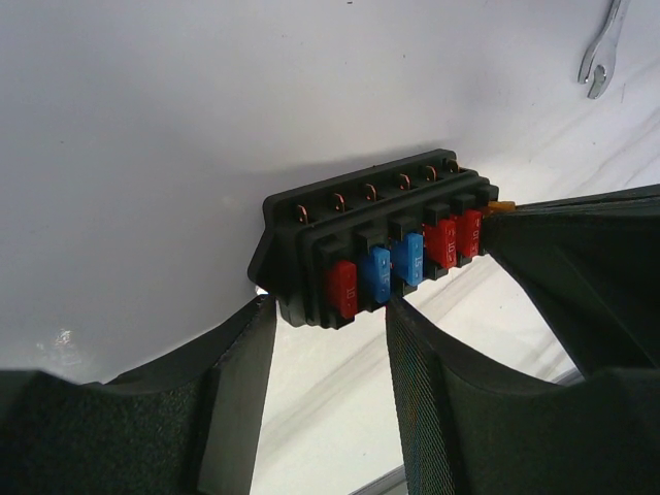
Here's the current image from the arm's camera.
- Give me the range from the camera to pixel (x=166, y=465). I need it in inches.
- Estimated at 2.4 inches.
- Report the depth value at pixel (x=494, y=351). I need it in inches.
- Roughly 11.0 inches.
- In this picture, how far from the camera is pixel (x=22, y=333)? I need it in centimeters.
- I'd say 11.3 centimeters.
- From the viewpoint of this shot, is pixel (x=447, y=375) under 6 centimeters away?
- no
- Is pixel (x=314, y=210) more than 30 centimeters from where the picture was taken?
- no
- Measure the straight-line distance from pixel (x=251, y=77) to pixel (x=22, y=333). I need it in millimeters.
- Roughly 101 millimeters in a straight line.
